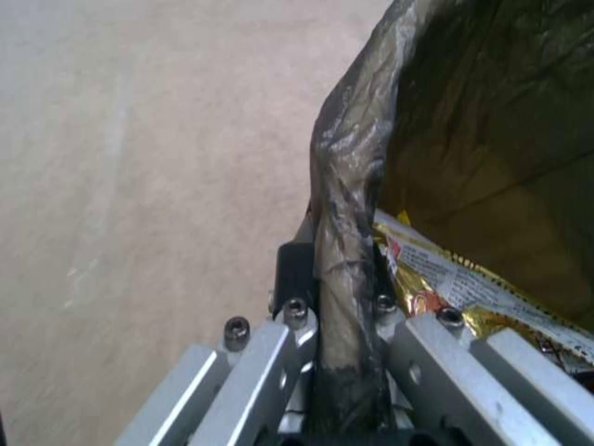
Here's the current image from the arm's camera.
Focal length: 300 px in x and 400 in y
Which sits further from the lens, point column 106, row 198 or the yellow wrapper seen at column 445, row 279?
point column 106, row 198
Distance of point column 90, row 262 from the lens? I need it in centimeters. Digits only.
52.0
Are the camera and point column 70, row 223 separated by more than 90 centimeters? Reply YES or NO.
NO
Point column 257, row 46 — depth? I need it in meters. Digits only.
0.880
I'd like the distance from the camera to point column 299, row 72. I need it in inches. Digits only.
32.6
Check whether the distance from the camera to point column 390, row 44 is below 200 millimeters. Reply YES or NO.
YES
